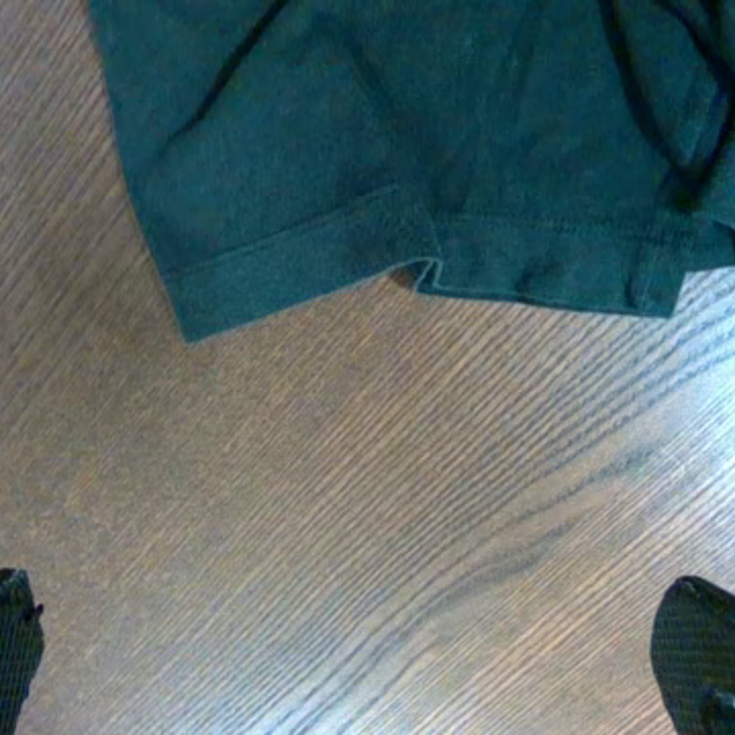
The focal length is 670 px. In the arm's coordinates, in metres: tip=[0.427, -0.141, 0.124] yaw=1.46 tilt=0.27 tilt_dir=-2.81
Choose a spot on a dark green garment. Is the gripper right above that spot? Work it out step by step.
Dark green garment: pixel (552, 152)
Where the gripper would land: (392, 397)
Error right in the image: about 0.047 m
Error up in the image: about 0.078 m
Image right, in the arm's axes = (cos(yaw), sin(yaw)) = (cos(1.46), sin(1.46)) = (0.111, 0.994)
Image up, in the arm's axes = (-sin(yaw), cos(yaw)) = (-0.994, 0.111)
Move = error right * image right + error up * image up = 0.047 * (0.111, 0.994) + 0.078 * (-0.994, 0.111) = (-0.072, 0.055) m
Goal = tip + move = (0.427, -0.141) + (-0.072, 0.055) = (0.355, -0.086) m
Length of the move = sqrt((-0.072)^2 + 0.055^2) = 0.091 m
Lined up (within 0.02 m)? 0.091 >= 0.02, so no
